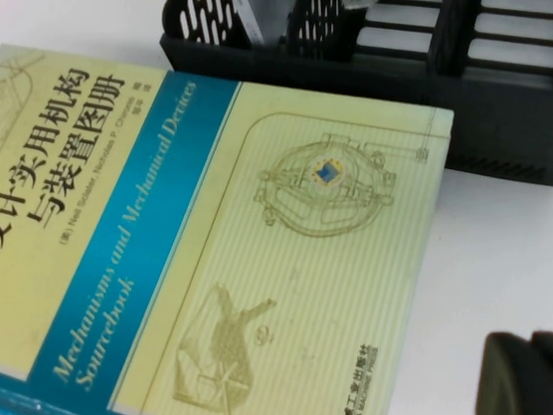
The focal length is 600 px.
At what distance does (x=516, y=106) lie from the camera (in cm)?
31.8

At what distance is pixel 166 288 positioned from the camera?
275 millimetres

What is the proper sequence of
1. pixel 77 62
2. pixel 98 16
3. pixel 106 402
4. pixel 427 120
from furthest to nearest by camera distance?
pixel 98 16, pixel 77 62, pixel 427 120, pixel 106 402

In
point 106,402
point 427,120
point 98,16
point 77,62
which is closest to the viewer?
point 106,402

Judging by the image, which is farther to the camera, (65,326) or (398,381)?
(398,381)

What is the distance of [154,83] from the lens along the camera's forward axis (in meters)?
0.327

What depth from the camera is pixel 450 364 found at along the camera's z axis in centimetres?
34.2

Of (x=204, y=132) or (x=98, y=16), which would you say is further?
(x=98, y=16)

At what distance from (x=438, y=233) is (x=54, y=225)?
22.4 centimetres

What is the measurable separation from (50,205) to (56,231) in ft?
0.050

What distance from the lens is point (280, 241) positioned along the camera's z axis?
0.275 meters

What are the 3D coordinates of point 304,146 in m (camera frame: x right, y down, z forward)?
(0.014, -0.030, 0.294)

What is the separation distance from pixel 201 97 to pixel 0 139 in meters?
0.111

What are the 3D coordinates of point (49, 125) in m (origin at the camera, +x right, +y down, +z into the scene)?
(-0.121, -0.044, 0.327)

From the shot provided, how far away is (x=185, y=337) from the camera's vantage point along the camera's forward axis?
0.263 meters

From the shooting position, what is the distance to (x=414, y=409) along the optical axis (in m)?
0.336

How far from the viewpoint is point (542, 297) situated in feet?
1.142

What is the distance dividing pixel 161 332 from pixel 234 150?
95 mm

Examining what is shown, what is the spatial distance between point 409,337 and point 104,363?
0.177m

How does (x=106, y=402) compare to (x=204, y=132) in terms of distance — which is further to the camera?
(x=204, y=132)

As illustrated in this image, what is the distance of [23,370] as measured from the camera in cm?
27.1

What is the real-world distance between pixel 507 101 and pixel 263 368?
0.616 feet

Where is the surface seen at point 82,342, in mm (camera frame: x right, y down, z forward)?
(-87, 60, 271)
